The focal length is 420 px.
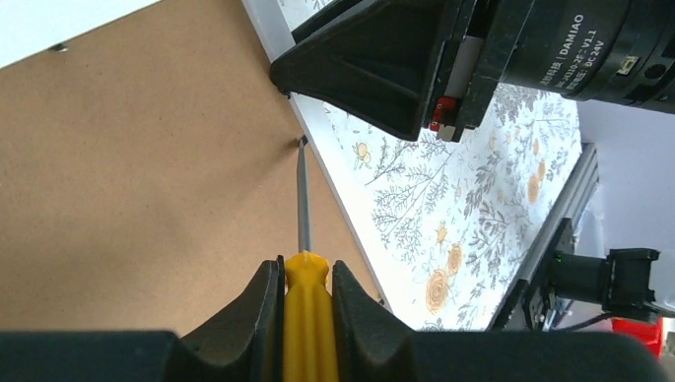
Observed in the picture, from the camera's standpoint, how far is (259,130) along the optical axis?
222 mm

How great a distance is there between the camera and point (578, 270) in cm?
57.1

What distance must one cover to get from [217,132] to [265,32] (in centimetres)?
6.0

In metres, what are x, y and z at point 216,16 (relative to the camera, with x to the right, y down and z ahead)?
(-0.058, -0.083, 0.201)

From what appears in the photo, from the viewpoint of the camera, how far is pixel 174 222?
183mm

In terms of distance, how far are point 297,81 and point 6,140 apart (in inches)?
4.84

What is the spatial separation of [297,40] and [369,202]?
0.130 metres

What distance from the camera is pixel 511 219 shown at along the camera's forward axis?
517mm

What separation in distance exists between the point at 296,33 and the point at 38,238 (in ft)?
0.500

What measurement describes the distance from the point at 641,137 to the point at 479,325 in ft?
1.719

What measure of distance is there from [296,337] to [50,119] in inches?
4.76

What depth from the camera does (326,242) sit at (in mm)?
277

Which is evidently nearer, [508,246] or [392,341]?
[392,341]

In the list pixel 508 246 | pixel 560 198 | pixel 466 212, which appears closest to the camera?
pixel 466 212

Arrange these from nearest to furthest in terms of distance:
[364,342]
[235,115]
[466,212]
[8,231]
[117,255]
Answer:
[364,342], [8,231], [117,255], [235,115], [466,212]

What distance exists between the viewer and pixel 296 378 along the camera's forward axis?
0.299ft

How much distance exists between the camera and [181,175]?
0.186 m

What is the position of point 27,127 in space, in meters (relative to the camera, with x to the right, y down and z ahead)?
(-0.109, -0.022, 0.143)

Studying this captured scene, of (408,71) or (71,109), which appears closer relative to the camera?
(71,109)

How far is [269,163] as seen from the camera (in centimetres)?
22.8

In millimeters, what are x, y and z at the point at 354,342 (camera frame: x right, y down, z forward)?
(3, 27, 75)

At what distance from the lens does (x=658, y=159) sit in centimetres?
75.4
